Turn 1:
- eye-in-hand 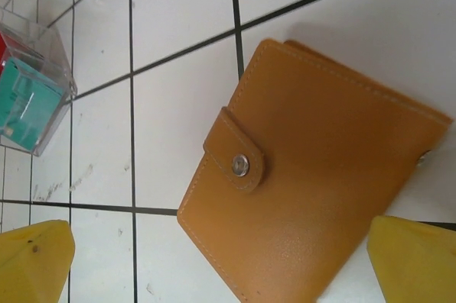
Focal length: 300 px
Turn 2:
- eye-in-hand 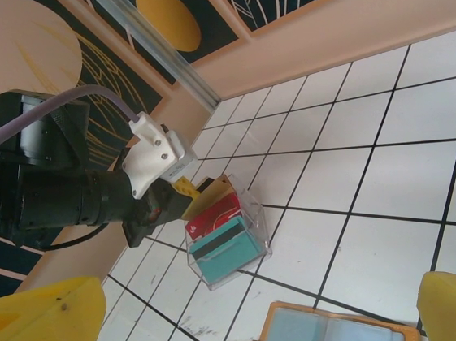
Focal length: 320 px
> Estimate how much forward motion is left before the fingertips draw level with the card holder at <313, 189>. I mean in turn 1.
22 mm
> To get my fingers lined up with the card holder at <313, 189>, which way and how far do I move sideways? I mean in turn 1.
35 mm to the right
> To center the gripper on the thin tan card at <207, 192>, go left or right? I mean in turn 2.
left
